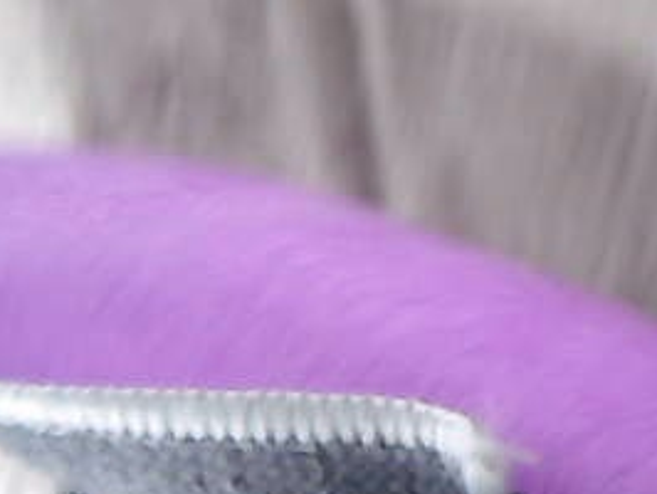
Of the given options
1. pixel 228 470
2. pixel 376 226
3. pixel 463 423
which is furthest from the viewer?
pixel 376 226

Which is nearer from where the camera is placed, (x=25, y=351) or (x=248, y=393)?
(x=248, y=393)

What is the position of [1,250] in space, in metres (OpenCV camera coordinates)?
(-0.067, 0.001, 0.243)

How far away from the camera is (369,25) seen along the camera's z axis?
0.665 feet

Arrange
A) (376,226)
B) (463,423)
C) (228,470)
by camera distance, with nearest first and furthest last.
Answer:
(463,423), (228,470), (376,226)

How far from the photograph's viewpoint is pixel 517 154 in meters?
0.18

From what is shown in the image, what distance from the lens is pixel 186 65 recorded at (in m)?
0.26

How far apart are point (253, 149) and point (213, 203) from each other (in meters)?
0.02

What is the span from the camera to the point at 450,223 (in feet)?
0.64

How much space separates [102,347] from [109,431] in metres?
0.03

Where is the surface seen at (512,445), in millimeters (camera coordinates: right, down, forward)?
(23, 25, 139)

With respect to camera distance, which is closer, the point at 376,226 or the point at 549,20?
the point at 549,20

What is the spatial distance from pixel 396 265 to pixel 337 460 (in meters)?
0.05

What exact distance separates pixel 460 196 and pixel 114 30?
12.1cm

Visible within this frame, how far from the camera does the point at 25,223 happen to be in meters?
0.25

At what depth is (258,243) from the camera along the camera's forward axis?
0.686ft

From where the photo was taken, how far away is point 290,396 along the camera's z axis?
15.4cm

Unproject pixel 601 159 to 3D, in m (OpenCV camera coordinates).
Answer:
(0.041, -0.013, 0.165)

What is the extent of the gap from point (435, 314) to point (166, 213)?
0.08 m

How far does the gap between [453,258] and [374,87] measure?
0.04 meters

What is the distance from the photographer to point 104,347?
201 mm

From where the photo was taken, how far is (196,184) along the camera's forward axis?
0.24 m

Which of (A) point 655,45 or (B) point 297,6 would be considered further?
(B) point 297,6
